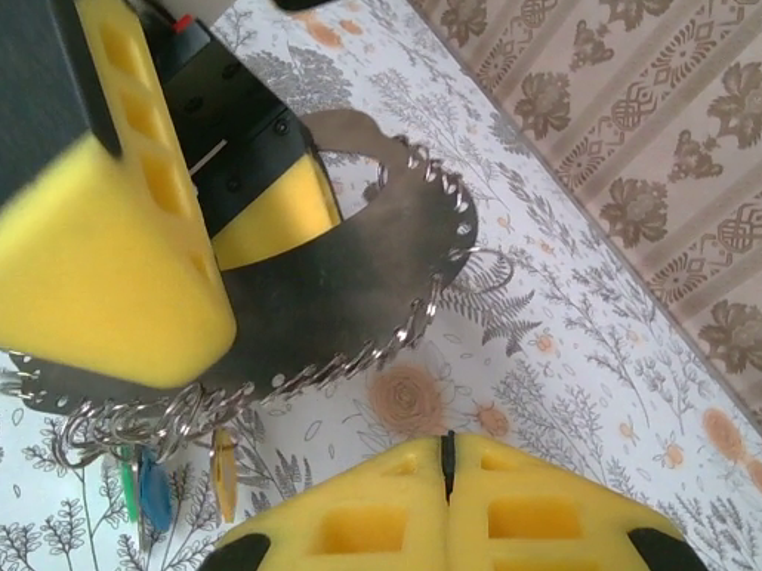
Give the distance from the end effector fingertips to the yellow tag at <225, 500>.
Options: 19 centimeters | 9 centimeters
19 centimeters
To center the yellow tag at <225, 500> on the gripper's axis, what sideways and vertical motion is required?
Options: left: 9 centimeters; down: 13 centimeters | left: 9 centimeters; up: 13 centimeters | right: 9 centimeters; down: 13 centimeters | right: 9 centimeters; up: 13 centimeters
left: 9 centimeters; down: 13 centimeters
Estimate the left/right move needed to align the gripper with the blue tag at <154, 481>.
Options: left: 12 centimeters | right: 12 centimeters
left: 12 centimeters
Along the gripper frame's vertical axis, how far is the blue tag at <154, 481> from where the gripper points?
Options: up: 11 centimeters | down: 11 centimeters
down: 11 centimeters
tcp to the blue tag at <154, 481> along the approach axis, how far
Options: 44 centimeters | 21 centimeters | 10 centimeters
10 centimeters
